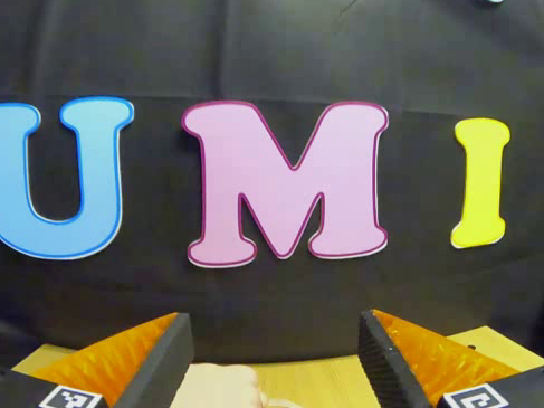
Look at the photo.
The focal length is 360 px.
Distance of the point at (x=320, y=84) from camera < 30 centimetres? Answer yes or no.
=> no
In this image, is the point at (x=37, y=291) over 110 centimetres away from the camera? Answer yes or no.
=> no
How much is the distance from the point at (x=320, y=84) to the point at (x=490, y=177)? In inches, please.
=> Around 17.0 inches, point to point.
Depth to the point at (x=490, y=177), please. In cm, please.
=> Around 67.5 centimetres.
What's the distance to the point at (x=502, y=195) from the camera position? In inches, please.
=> That's 27.1 inches.
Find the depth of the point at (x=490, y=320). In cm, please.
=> That's 76.0 centimetres.
